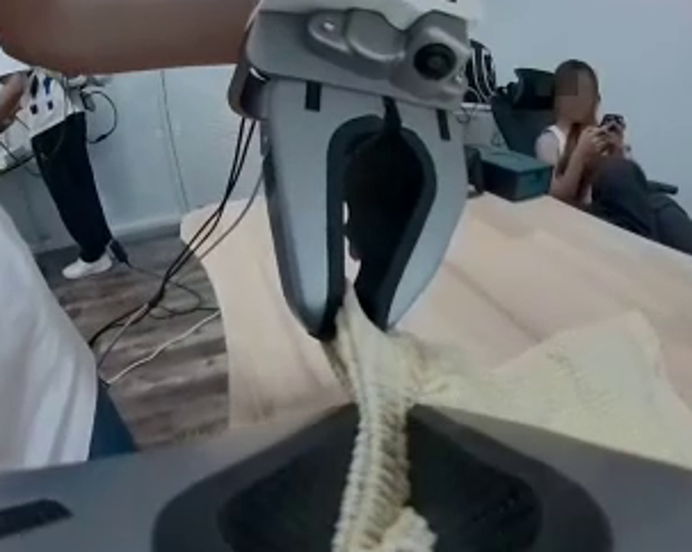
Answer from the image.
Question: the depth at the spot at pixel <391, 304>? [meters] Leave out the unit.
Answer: 0.137

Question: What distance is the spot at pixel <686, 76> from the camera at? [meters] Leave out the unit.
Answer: 1.049

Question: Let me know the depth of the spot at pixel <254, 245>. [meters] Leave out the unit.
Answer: 0.537

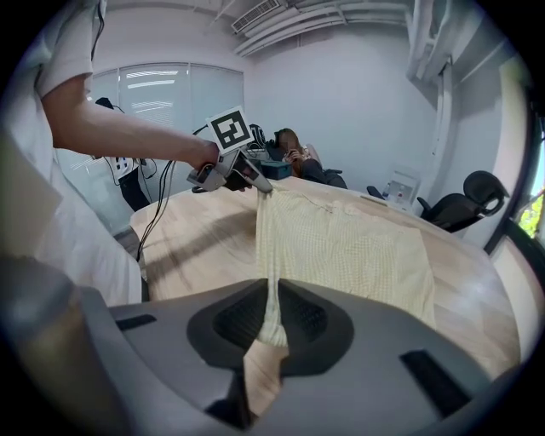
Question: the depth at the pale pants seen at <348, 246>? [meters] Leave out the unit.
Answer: 0.232

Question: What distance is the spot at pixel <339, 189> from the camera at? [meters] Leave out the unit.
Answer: 0.545

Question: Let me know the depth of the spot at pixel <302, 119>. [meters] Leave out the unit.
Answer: 1.733

